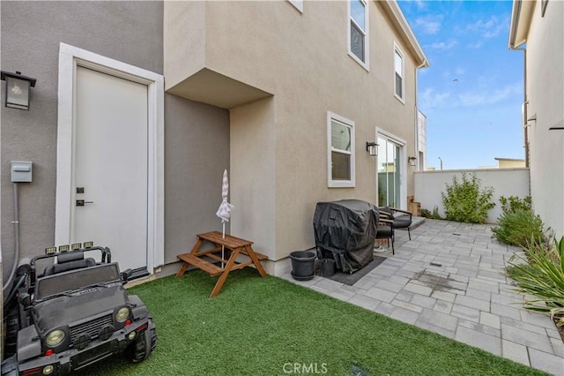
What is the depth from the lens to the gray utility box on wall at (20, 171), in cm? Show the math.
Opposite edges: (21, 160), (21, 183)
True size across the line of sight ~ 23.4 cm
Apparent size = 183 - 160 = 23 px
Focal length ~ 240 px
Depth = focal length * true size / apparent size = 240 * 23.4 / 23 = 244.2 cm
